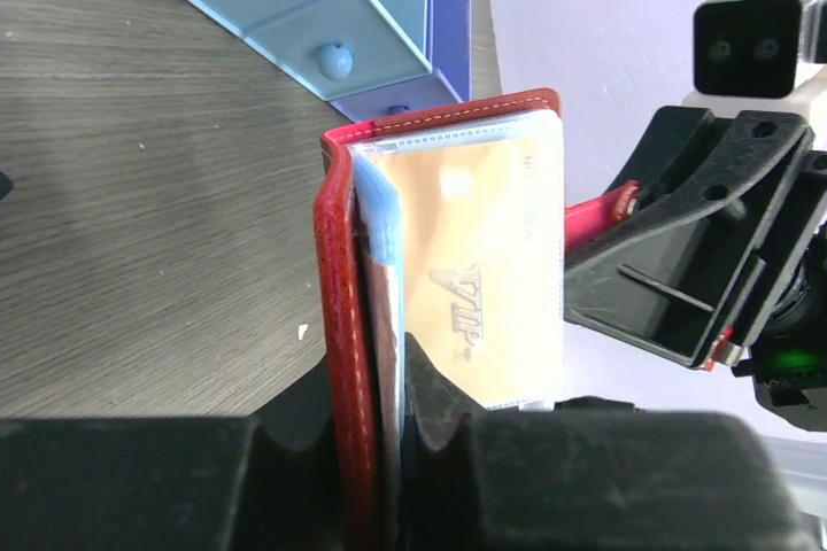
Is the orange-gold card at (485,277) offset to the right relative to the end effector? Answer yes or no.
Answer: Yes.
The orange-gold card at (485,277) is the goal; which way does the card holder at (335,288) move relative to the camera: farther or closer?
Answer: farther
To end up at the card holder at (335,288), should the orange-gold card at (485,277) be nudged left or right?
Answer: left
